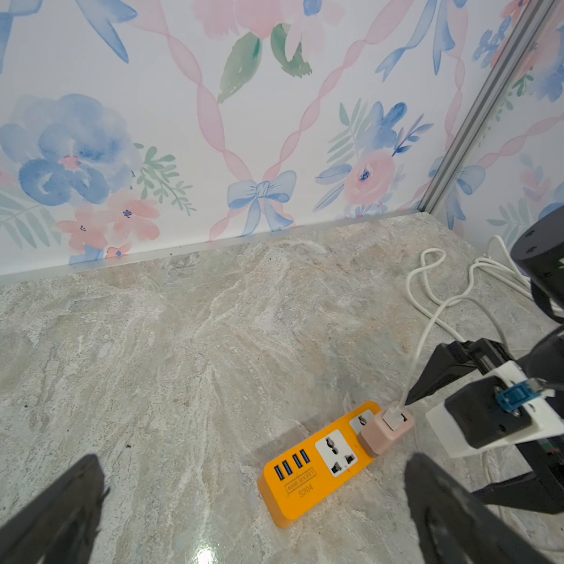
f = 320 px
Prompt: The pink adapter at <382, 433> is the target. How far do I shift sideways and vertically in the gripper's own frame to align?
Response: The alignment correction needed for the pink adapter at <382, 433> in the gripper's frame is 12.1 cm to the right and 16.4 cm down.

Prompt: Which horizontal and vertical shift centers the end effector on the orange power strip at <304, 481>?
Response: 4.6 cm to the right and 20.3 cm down to line up with the orange power strip at <304, 481>.

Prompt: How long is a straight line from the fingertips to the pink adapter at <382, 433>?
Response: Roughly 25.1 cm.

